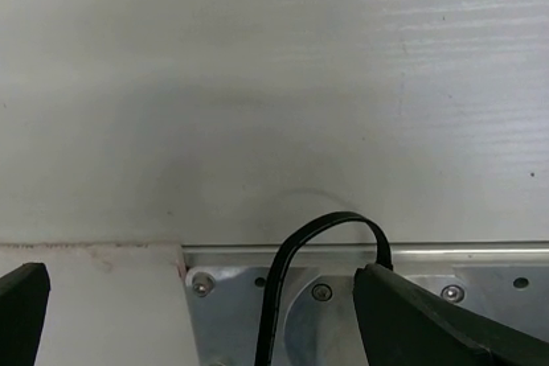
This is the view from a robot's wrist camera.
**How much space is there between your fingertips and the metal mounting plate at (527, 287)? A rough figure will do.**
About 0.16 metres.

